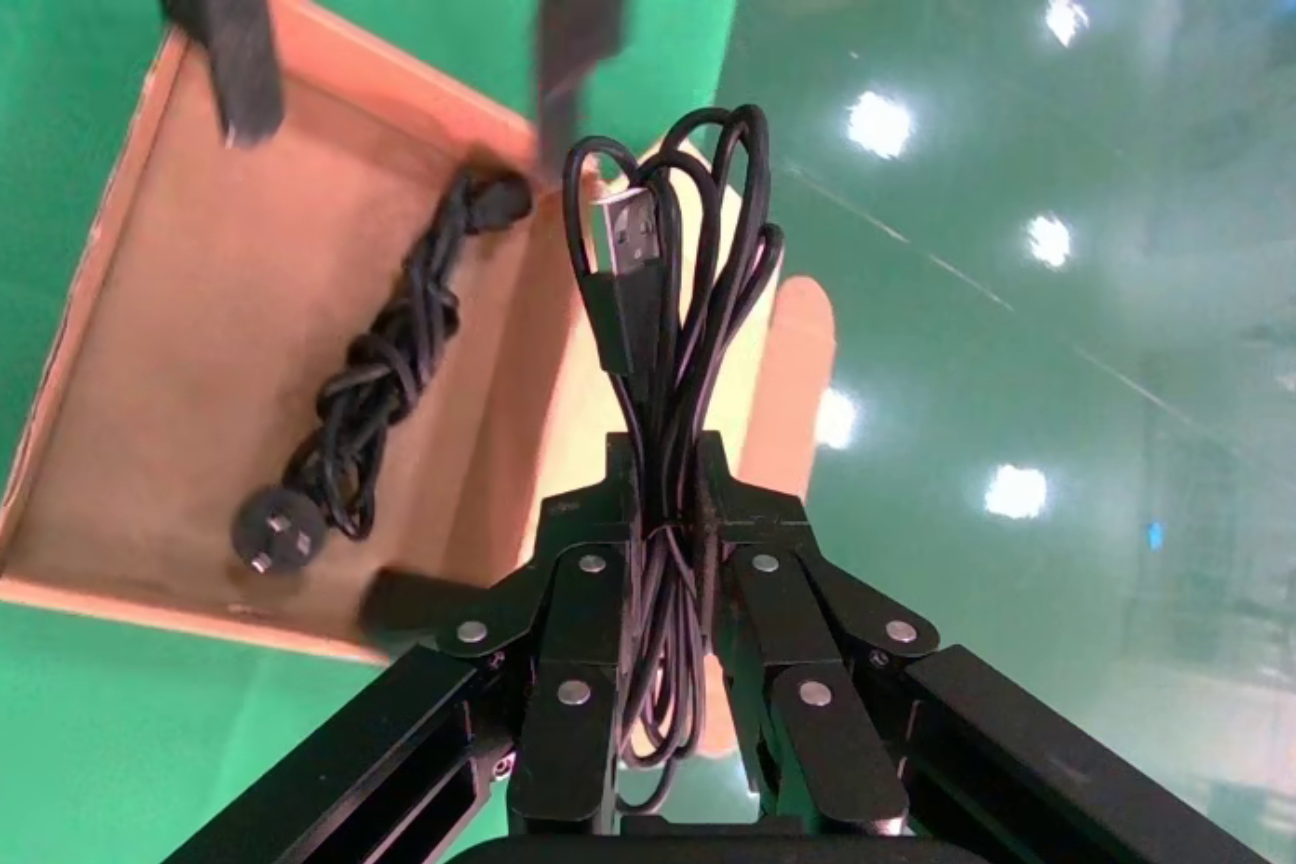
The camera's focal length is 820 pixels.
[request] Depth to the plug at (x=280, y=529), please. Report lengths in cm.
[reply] 33.1 cm
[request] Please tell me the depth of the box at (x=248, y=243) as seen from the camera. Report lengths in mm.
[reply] 333 mm
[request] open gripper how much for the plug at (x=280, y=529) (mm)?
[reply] 36 mm
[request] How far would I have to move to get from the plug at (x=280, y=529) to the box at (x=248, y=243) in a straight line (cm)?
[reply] 11.9 cm
